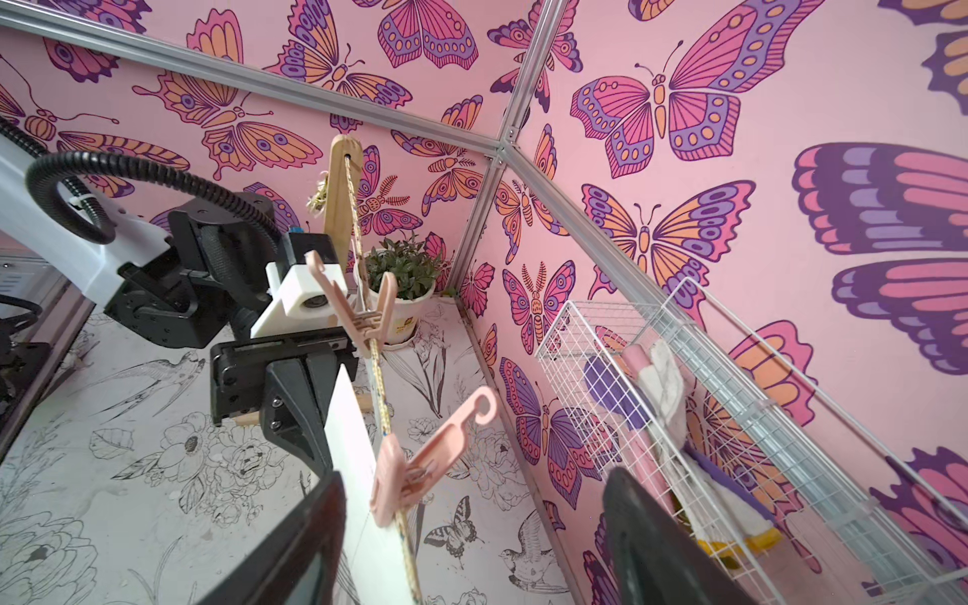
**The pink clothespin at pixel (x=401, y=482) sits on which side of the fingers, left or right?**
left

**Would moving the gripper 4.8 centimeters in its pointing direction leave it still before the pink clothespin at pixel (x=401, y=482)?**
no

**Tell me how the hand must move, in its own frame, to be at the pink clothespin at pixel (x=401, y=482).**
left: 3.1 centimeters, down: 3.7 centimeters and forward: 3.0 centimeters

